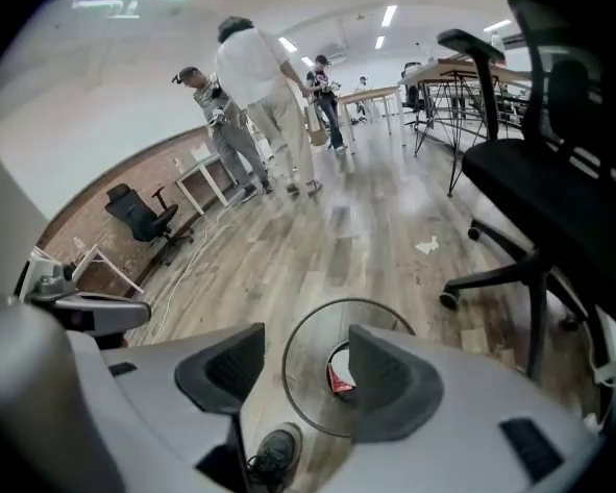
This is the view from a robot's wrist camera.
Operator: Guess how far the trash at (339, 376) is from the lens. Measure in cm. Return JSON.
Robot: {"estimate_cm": 36.1}
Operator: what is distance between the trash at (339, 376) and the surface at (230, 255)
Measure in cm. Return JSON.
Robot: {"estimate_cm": 102.8}
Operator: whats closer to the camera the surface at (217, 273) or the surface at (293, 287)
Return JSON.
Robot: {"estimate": "surface at (293, 287)"}
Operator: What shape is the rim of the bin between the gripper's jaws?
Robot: Round
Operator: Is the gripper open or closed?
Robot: Open
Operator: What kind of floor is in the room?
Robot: Wood-look planks
